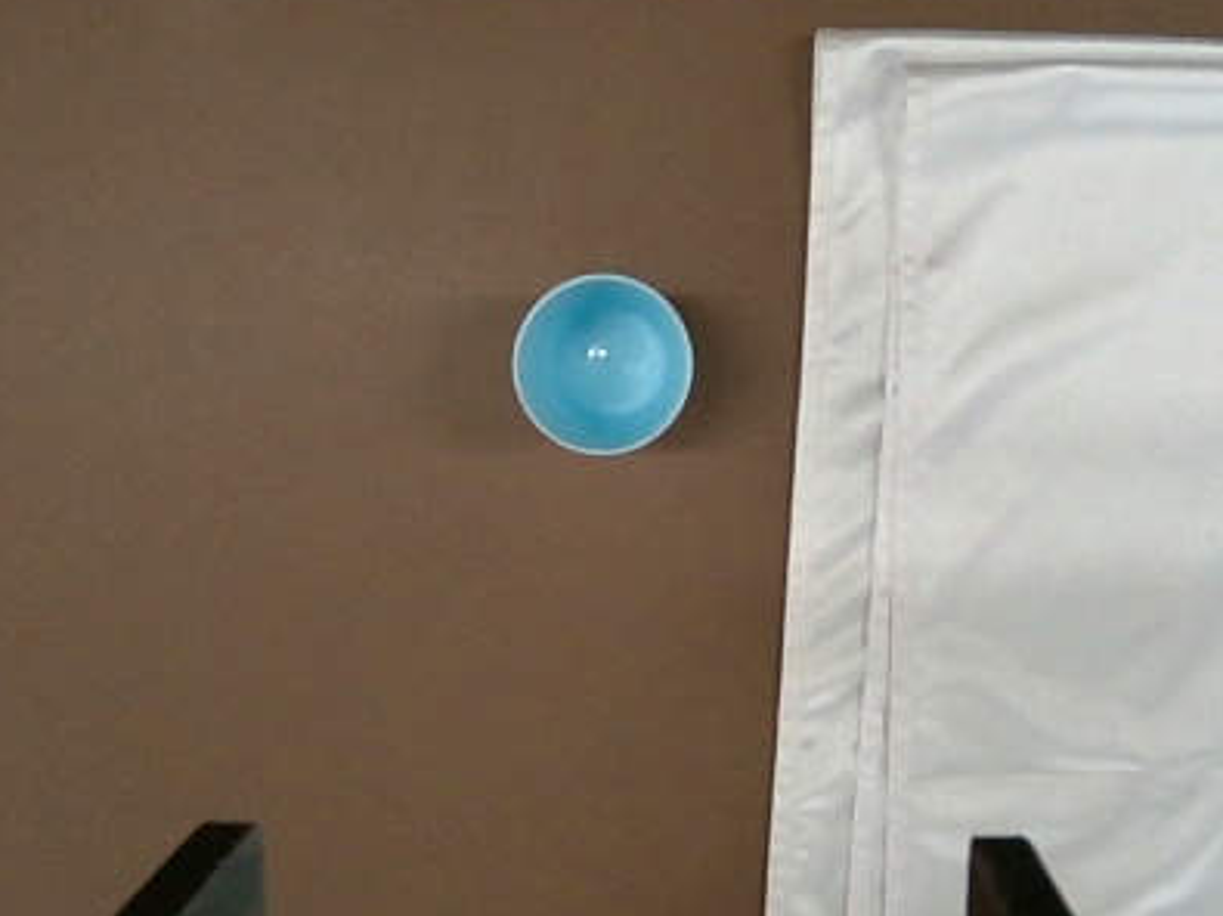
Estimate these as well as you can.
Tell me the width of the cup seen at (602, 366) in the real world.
About 83 mm.
